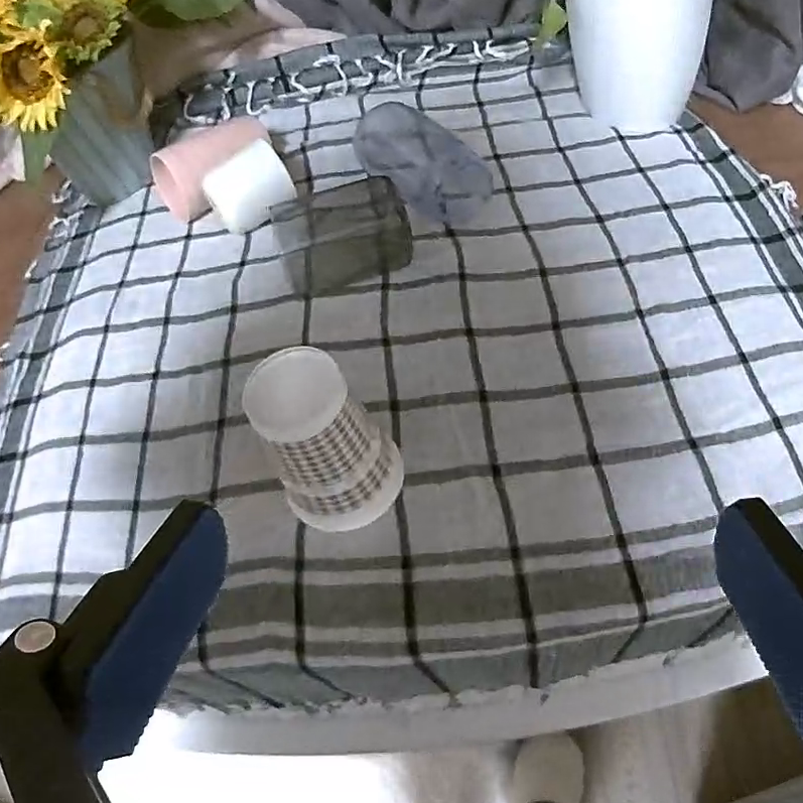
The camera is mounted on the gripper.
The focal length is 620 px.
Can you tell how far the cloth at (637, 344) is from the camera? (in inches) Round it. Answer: It's 16 in away.
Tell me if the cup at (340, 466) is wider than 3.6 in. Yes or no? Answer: No
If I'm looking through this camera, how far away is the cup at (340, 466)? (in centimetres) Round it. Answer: 30 cm, roughly.
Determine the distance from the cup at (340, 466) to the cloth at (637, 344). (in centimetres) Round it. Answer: Straight line: 21 cm.
